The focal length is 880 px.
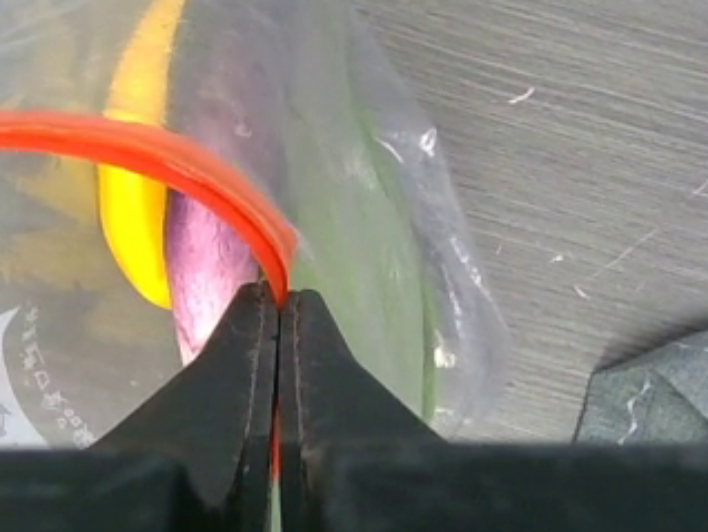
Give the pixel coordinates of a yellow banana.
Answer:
[119, 179]

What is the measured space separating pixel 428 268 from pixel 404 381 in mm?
50

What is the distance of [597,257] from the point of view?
39.0 centimetres

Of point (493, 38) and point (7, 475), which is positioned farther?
point (493, 38)

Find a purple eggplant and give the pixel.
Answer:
[232,70]

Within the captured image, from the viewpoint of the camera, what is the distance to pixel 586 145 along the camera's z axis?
389mm

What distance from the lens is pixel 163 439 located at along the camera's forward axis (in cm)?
8.5

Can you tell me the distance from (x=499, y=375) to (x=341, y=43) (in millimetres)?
158

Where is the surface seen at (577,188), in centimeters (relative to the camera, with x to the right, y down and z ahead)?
(9.7, -3.5, 38.9)

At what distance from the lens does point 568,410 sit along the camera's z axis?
0.388 metres

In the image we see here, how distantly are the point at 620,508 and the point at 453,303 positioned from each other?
0.348m

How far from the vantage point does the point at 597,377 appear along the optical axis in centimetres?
38.7

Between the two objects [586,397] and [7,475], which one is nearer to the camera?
[7,475]

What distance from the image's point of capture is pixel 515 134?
386mm

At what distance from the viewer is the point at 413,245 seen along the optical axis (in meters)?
0.378

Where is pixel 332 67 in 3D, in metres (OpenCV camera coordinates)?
(-0.009, -0.085, 0.370)

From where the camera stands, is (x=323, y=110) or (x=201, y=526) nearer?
(x=201, y=526)

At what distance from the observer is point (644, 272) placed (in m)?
0.392

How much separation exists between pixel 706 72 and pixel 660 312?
0.359ft
